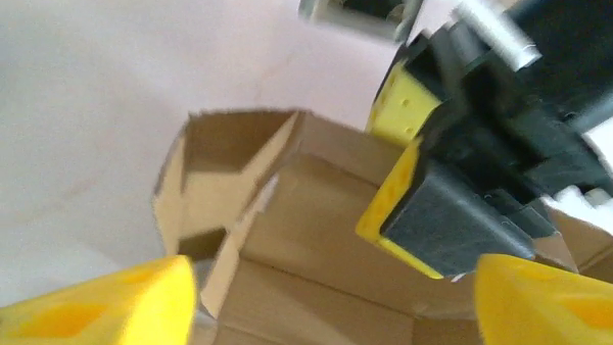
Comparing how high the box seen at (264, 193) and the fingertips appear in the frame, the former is higher.
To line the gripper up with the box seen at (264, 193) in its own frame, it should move 37 mm left and 56 mm down.
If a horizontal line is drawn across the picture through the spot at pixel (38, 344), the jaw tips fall above it.
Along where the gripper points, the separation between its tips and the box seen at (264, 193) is 114 mm.
